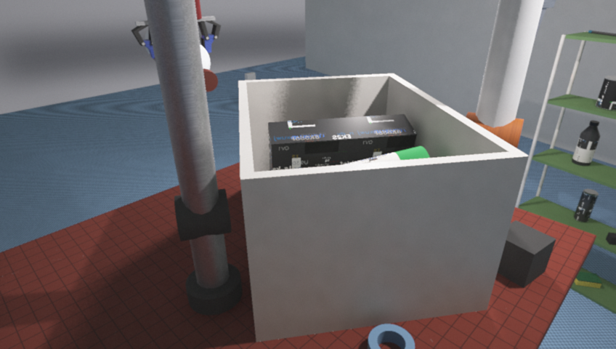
| point-to-point distance pixel 99,300–the cube at 525,254 | 58.2 cm. |
| distance from camera to the cube at 525,254 | 52.5 cm. |
| distance pixel 221,275 to pixel 247,294 | 5.8 cm. |
